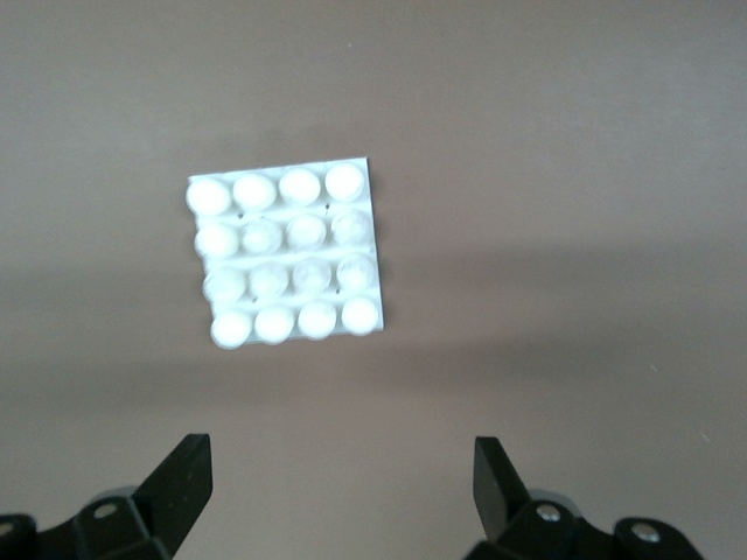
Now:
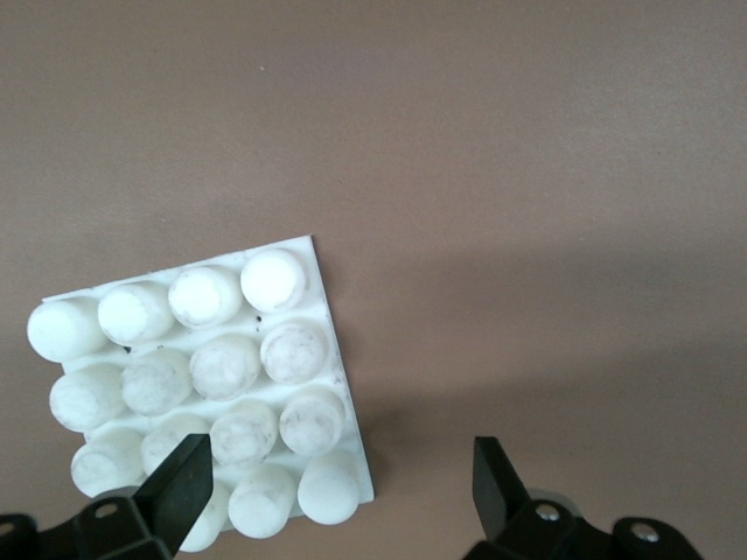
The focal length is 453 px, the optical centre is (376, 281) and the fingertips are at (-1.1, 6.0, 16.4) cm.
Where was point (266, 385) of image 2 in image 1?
[331, 246]
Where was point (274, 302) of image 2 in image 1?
[346, 195]
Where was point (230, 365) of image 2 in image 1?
[313, 229]
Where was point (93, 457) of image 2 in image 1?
[220, 278]
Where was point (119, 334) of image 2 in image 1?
[247, 203]
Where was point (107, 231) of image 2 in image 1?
[235, 138]
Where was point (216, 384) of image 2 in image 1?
[303, 240]
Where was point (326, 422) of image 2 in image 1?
[365, 271]
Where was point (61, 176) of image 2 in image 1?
[207, 97]
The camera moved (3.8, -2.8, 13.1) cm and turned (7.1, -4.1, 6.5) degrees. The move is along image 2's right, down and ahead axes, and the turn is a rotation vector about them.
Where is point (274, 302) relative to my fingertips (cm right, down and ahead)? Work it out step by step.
Same point in image 1: (346, 195)
Lens distortion: small
Corrected for the turn = (346, 195) rotated by (-7.1, 4.1, -6.5) degrees = (372, 254)
Disparity in x = 372 - 274 = 98 px
Pixels from centre = 372 - 376 = -4 px
Depth = (focal length * move right - pixels from centre * move ahead) / disparity = (453 * 3.8 - (-4) * 13.1) / 98 = (1721.4 - (-52.4)) / 98 = 1773.8 / 98 = 18.1 cm
Right of the camera = (x - centre x) * depth / focal length = (274 - 376) * 18.1 / 453 = -4.1 cm
Down from the camera = (y - centre y) * depth / focal length = (302 - 281) * 18.1 / 453 = 0.8 cm
From the fingertips = (right, down, depth) - fingertips = (-4.1, 0.8, 18.1) - (-1.1, 6.0, 16.4) = (-3.0, -5.2, 1.7) cm
Would closing now pinch that exact spot? no
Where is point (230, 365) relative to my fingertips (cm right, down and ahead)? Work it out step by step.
Same point in image 1: (313, 229)
Lens distortion: small
Corrected for the turn = (313, 229) rotated by (-7.1, 4.1, -6.5) degrees = (344, 291)
Disparity in x = 344 - 230 = 114 px
Pixels from centre = 344 - 376 = -32 px
Depth = (focal length * move right - pixels from centre * move ahead) / disparity = (453 * 3.8 - (-32) * 13.1) / 114 = (1721.4 - (-419.2)) / 114 = 2140.6 / 114 = 18.8 cm
Right of the camera = (x - centre x) * depth / focal length = (230 - 376) * 18.8 / 453 = -6.1 cm
Down from the camera = (y - centre y) * depth / focal length = (365 - 281) * 18.8 / 453 = 3.5 cm
From the fingertips = (right, down, depth) - fingertips = (-6.1, 3.5, 18.8) - (-1.1, 6.0, 16.4) = (-5.0, -2.5, 2.4) cm
Would closing now pinch that exact spot? no
